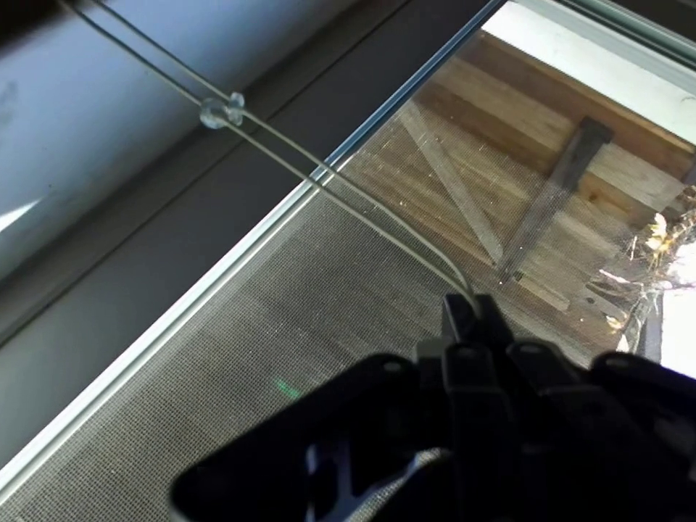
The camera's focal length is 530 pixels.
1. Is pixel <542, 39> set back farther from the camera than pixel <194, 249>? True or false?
true
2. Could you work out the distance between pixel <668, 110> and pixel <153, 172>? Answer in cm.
40.9 centimeters
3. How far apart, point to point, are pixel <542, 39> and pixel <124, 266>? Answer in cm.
39.0 centimeters
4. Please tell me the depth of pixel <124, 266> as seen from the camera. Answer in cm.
24.4 centimeters
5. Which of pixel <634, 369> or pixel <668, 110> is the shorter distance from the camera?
pixel <634, 369>
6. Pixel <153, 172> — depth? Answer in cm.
26.0 centimeters
